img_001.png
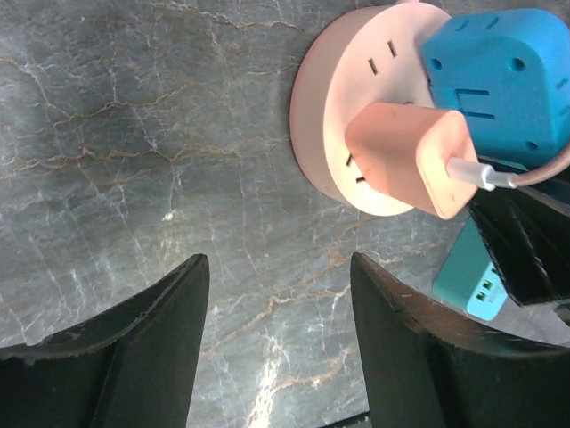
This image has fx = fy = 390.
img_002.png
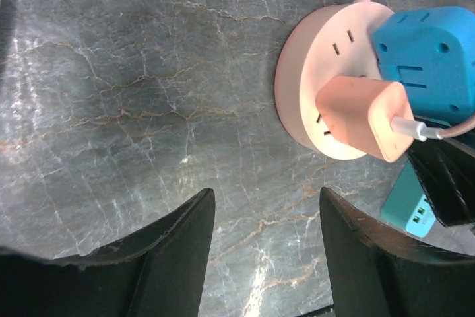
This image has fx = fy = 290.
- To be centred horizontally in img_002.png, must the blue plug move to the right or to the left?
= left
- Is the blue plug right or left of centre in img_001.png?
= right
